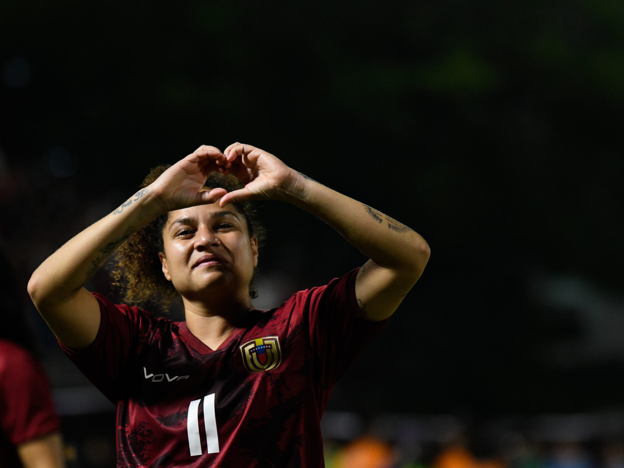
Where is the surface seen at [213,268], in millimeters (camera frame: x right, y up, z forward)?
(-317, -112, 4827)

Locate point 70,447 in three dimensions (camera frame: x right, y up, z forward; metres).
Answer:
(-1.43, -1.27, 8.96)

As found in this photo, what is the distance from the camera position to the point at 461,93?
87.2 feet

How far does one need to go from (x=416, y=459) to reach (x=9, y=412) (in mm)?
12104

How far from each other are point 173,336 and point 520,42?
23.6 metres

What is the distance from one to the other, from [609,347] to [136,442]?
95.4ft

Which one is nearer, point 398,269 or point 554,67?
point 398,269

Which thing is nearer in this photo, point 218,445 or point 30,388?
point 218,445

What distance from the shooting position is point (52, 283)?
442 centimetres

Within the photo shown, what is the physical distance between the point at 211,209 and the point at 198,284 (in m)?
0.29

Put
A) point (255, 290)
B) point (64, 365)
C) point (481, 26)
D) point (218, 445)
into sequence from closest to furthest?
point (218, 445), point (255, 290), point (64, 365), point (481, 26)

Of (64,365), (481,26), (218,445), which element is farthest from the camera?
(481,26)

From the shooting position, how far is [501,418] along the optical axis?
26401 mm

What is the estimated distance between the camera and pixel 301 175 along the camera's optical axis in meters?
4.61

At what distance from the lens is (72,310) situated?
14.8 feet

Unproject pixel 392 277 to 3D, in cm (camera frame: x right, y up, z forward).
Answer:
(25, -13, 459)

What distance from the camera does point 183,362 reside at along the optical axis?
476 centimetres

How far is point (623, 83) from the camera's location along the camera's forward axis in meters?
29.6

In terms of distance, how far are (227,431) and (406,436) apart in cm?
1496

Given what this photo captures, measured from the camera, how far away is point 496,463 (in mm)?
17851

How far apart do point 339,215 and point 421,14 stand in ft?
73.9

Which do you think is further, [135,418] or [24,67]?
[24,67]

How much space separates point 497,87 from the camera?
89.8ft
